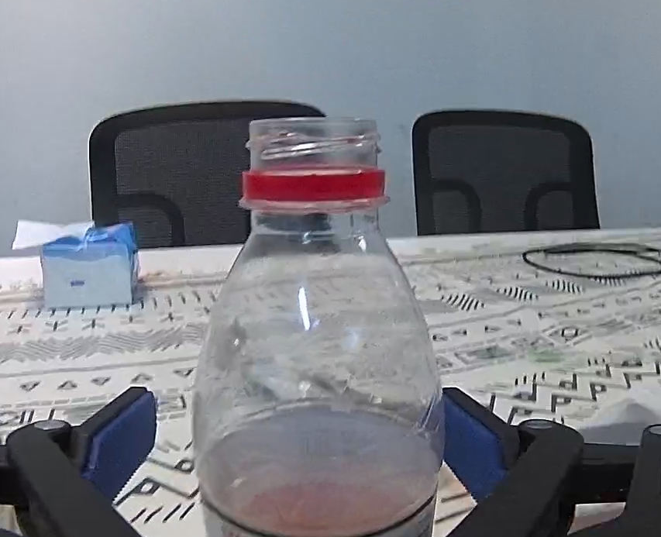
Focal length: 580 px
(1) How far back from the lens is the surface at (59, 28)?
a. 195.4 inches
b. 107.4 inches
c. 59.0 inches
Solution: c. 59.0 inches
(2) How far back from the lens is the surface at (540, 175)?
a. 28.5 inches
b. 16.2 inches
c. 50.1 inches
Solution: c. 50.1 inches
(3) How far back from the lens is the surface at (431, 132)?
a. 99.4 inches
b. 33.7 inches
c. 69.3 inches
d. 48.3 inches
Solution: d. 48.3 inches
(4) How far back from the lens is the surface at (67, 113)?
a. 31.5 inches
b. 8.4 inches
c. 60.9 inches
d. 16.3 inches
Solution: c. 60.9 inches
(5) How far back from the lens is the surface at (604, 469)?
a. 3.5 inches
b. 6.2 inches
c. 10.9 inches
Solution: a. 3.5 inches
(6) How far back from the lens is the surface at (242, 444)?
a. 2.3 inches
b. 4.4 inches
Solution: b. 4.4 inches
